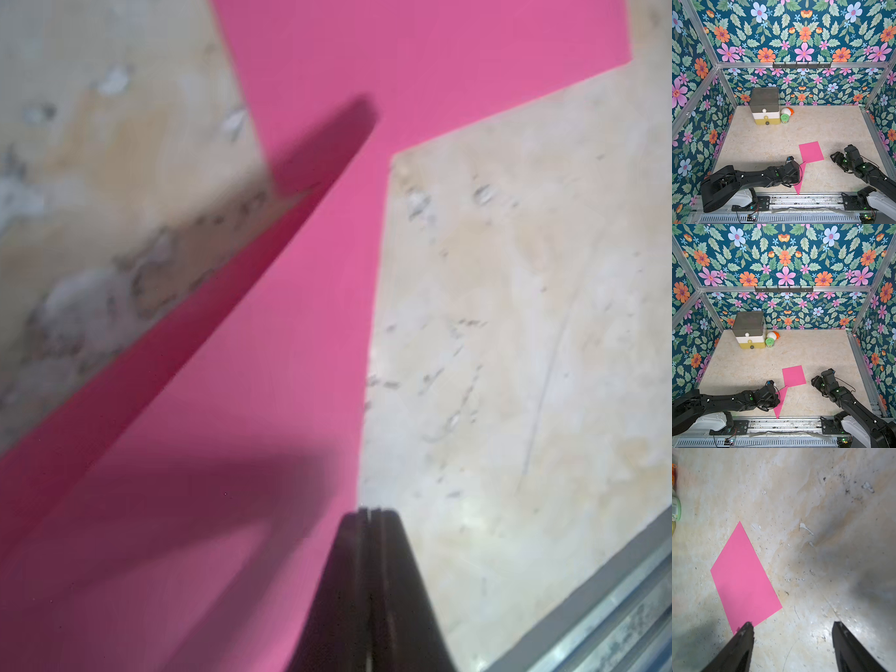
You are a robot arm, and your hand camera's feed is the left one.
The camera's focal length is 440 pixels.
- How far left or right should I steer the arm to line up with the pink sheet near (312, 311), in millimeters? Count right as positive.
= -15
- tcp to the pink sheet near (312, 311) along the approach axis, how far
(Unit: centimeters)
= 2.7
